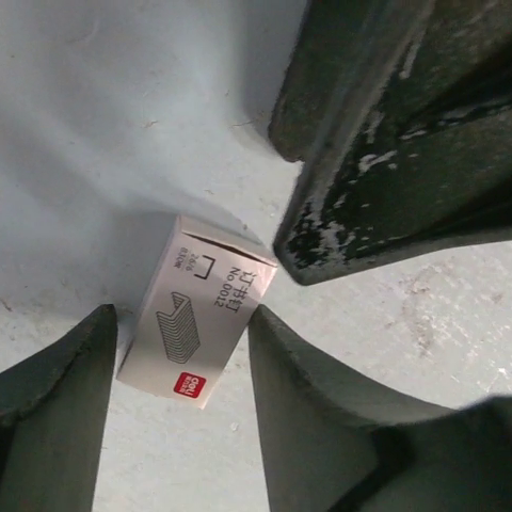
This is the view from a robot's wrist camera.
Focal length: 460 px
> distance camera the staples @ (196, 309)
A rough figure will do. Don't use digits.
Five inches.
